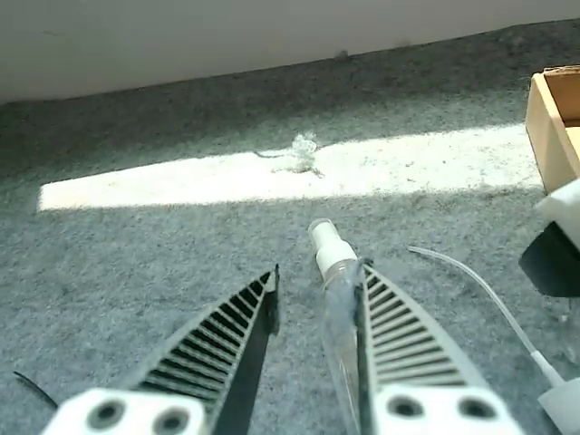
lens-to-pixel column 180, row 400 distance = 7.8 cm.
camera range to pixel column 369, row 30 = 41.5 cm.
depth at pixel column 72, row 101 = 49.6 cm.
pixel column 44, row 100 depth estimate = 51.3 cm.
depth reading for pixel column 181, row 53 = 45.2 cm.
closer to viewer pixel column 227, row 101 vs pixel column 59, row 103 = Pixel column 227, row 101.
